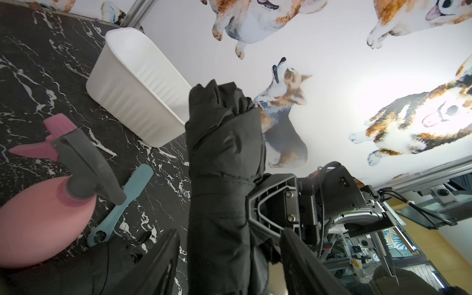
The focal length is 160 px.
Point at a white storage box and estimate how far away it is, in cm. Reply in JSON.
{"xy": [135, 84], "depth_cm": 32.4}
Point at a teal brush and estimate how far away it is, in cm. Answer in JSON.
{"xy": [141, 175], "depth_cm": 35.8}
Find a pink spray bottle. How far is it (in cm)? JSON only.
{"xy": [45, 216], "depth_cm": 15.8}
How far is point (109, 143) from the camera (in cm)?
35.6
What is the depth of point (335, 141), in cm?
63.7
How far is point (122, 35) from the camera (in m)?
0.34
